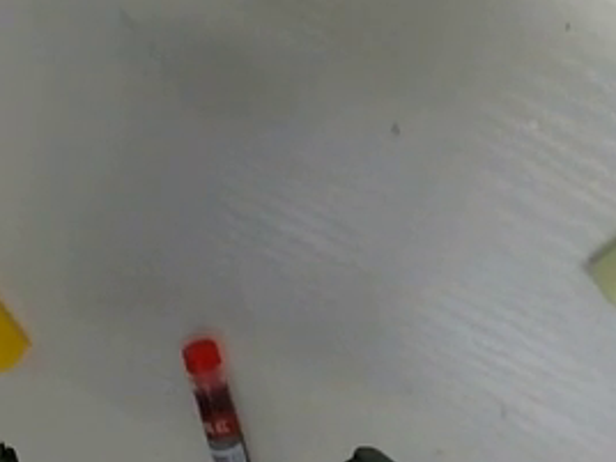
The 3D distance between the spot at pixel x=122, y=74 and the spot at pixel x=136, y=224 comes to 3.7 centimeters.
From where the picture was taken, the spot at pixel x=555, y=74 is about 19.8 centimeters away.
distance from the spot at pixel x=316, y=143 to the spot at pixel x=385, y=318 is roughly 4.6 centimeters
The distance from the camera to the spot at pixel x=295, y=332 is 22.7 centimeters.
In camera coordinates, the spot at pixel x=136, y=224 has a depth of 22.2 centimeters.
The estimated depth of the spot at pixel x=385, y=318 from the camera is 22.3 centimeters.
